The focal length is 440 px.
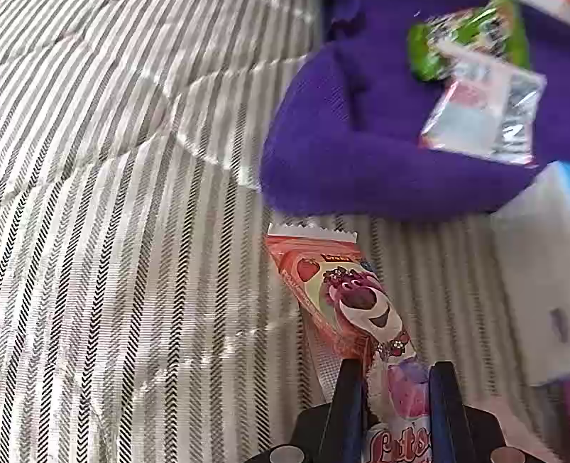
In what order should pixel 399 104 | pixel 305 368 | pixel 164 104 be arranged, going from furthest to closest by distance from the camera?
pixel 399 104 > pixel 164 104 > pixel 305 368

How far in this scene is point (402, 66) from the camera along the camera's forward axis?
24.9 centimetres

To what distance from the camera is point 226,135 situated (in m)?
0.205

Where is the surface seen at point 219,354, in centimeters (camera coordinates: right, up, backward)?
(-2.5, -4.3, -15.2)

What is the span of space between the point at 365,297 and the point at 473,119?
0.435ft

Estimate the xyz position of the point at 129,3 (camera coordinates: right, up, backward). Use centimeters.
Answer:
(-11.1, 14.7, -24.8)

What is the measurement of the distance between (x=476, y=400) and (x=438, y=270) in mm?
60

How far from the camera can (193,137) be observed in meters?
0.201

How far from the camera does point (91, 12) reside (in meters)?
0.240

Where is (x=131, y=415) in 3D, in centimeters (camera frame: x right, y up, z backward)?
(-5.6, -6.0, -13.5)

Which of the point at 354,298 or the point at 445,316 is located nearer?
the point at 354,298

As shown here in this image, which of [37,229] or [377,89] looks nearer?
[37,229]

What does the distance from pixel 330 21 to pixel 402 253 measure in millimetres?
138

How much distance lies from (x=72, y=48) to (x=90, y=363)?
0.180 meters

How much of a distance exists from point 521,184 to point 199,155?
0.482 feet

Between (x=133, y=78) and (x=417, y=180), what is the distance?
0.157m

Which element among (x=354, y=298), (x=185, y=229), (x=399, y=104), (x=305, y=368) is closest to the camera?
(x=354, y=298)

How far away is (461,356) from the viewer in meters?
0.164

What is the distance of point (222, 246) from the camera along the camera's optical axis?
174 millimetres

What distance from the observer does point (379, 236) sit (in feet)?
0.617

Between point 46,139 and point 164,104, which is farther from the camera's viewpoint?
point 164,104

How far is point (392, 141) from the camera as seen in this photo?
16.5 cm

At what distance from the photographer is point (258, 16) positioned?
26.1cm
